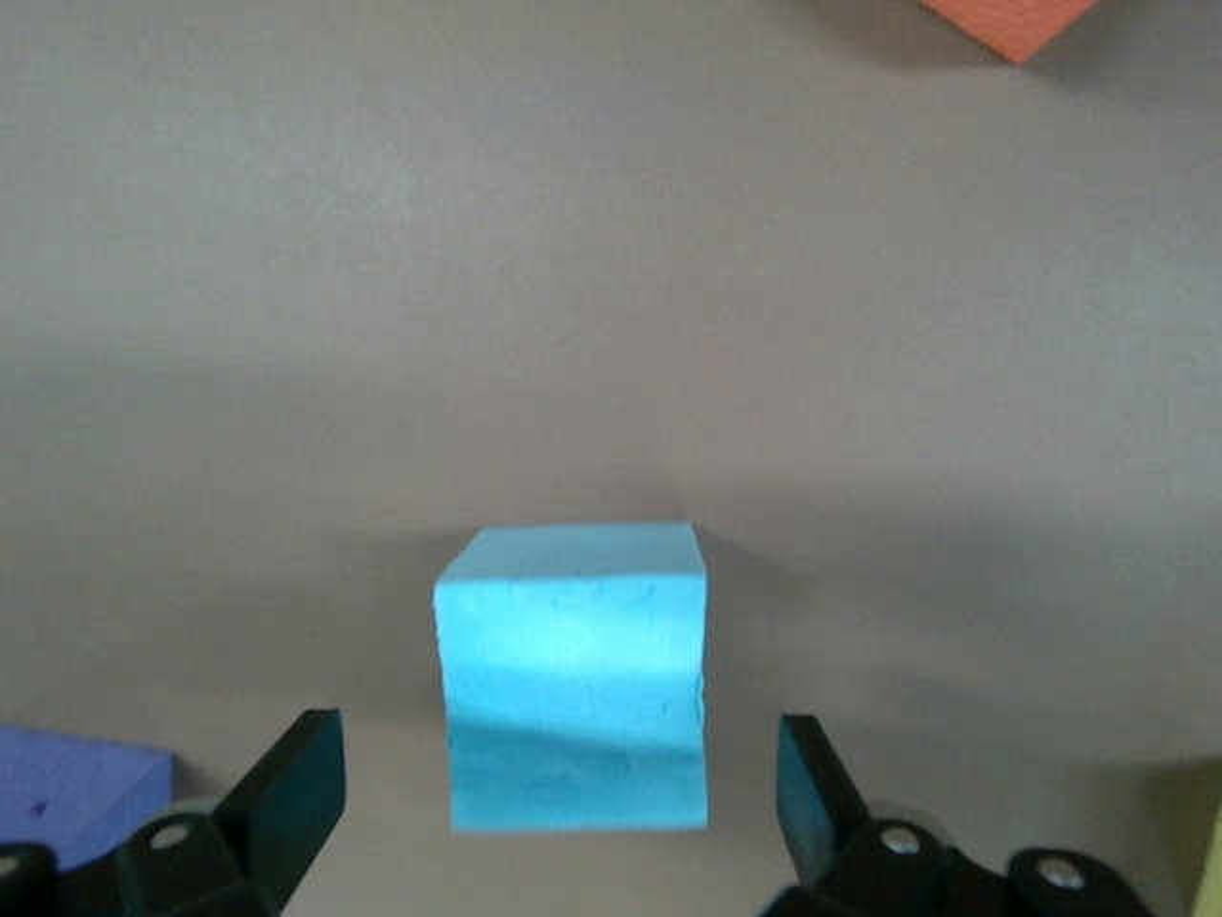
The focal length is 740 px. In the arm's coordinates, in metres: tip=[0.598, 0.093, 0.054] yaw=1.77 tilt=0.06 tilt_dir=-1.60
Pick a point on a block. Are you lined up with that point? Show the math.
Block: pixel (573, 669)
Where the gripper would land: (568, 724)
Gap right in the picture ≈ 0.001 m
Gap up in the picture ≈ 0.012 m
Picture right, in the arm's axes = (cos(yaw), sin(yaw)) = (cos(1.77), sin(1.77)) = (-0.198, 0.980)
Picture up, in the arm's axes = (-sin(yaw), cos(yaw)) = (-0.980, -0.198)
Move = gap right * picture right + gap up * picture up = 0.001 * (-0.198, 0.980) + 0.012 * (-0.980, -0.198) = (-0.012, -0.001) m
Target = tip + move = (0.598, 0.093) + (-0.012, -0.001) = (0.586, 0.092) m
Length of the move = sqrt((-0.012)^2 + (-0.001)^2) = 0.012 m
Lined up (within 0.02 m)? 0.012 < 0.02, so yes
